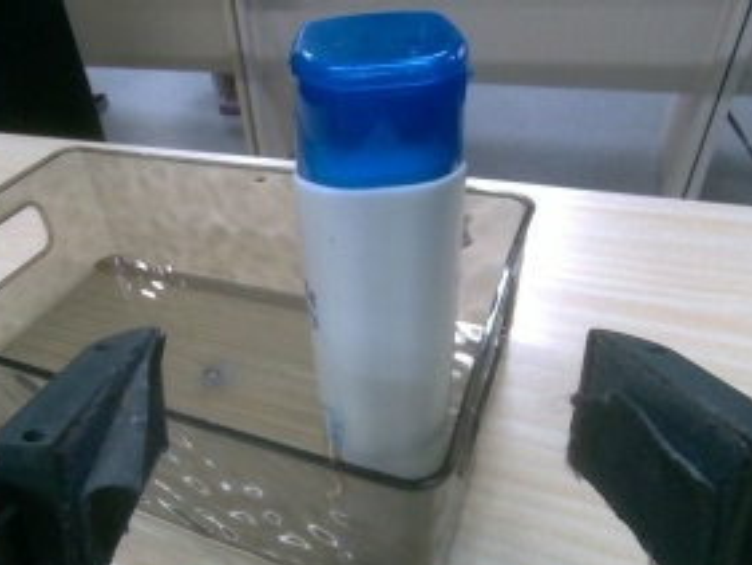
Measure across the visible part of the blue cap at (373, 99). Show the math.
Actual size: about 2.9 cm
Opposite edges: (298, 99), (464, 99)
Apparent size = 464 - 298 = 166 px
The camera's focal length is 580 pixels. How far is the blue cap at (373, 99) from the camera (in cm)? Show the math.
Depth = focal length * actual size / apparent size = 580 * 2.9 / 166 = 10.1 cm
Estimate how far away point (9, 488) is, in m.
0.065
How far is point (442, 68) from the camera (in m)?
0.096
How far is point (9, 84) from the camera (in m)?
1.345
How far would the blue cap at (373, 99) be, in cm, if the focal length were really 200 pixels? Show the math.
Depth = focal length * actual size / apparent size = 200 * 2.9 / 166 = 3.5 cm
